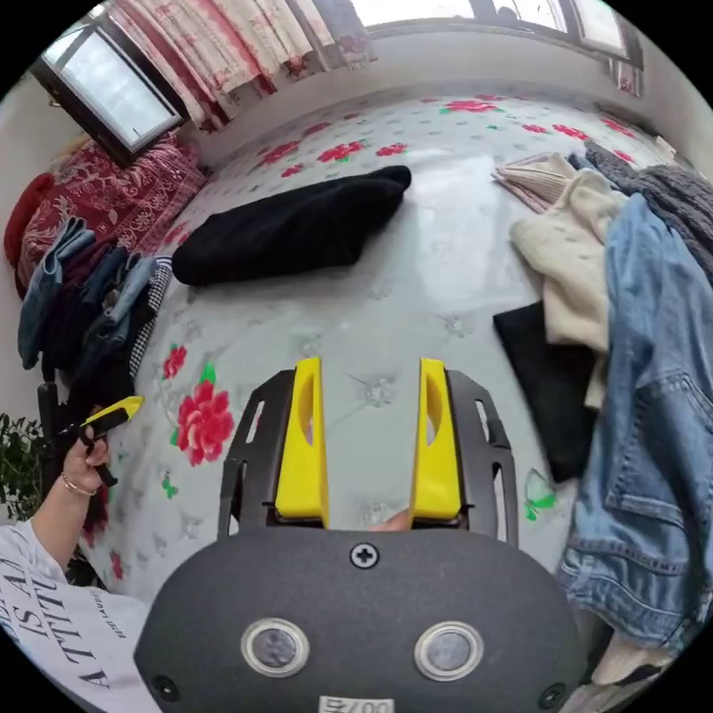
<question>in the picture how much farther away the spot at pixel (135, 356) is than the spot at pixel (195, 461)
Use centimetres. Roughly is fine. Return JSON.</question>
<answer>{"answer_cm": 15}</answer>
<question>The spot at pixel (229, 278) is how far from the camera in centimetres? Roughly is fine. Return JSON.</question>
<answer>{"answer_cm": 43}</answer>
<question>Depth ordering question: the spot at pixel (308, 336) in front of the spot at pixel (235, 191) relative to the camera? Return JSON.</question>
<answer>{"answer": true}</answer>
<question>How much distance separates the camera from the spot at pixel (260, 374) in centimetres? Roughly is fine. Return JSON.</question>
<answer>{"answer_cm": 33}</answer>
<question>How far does the camera sit from the spot at pixel (157, 510) in centimetres? Roughly is fine. Return JSON.</question>
<answer>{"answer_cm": 29}</answer>
<question>Distance from the spot at pixel (135, 356) to the spot at pixel (235, 191) in centimetres? Roughly is fine. Return JSON.</question>
<answer>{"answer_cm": 66}</answer>
